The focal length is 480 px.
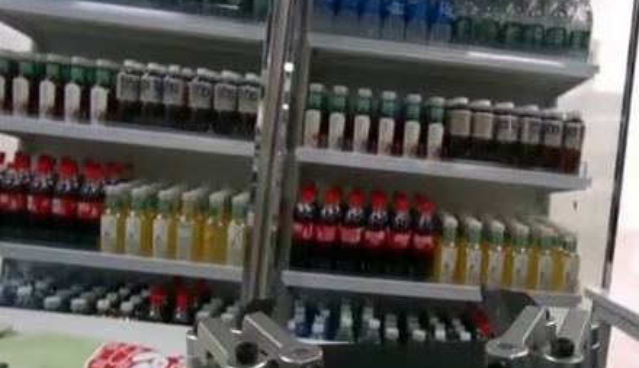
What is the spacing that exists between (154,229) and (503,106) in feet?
3.531

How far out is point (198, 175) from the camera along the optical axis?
1.728 metres

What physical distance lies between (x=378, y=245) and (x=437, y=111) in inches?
16.97

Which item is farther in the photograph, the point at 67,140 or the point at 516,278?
the point at 67,140

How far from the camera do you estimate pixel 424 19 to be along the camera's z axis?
143.2cm

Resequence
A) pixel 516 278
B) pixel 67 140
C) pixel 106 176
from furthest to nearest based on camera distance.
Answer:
pixel 67 140
pixel 106 176
pixel 516 278

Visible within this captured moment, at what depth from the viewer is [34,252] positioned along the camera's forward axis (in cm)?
143.2

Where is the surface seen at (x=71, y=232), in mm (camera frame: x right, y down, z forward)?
(-706, 139, 1474)

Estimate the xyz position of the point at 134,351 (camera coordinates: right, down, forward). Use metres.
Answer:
(-0.181, 0.166, 0.497)

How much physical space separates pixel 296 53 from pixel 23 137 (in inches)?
42.56

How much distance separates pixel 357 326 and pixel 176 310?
0.531 m

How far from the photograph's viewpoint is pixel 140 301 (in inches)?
58.83

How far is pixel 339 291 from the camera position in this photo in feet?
5.232

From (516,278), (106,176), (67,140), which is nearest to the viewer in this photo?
(516,278)

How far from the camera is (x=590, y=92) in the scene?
1.704m

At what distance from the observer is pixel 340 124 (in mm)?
1416

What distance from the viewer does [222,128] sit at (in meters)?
1.463

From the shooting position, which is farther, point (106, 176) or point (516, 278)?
point (106, 176)

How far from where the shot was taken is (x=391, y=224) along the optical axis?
1.402 meters

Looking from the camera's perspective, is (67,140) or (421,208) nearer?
(421,208)

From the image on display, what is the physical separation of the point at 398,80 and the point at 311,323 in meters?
0.876

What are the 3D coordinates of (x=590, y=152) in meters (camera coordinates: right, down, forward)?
(1.015, -0.121, 1.697)

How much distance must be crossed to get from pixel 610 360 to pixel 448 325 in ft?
3.302
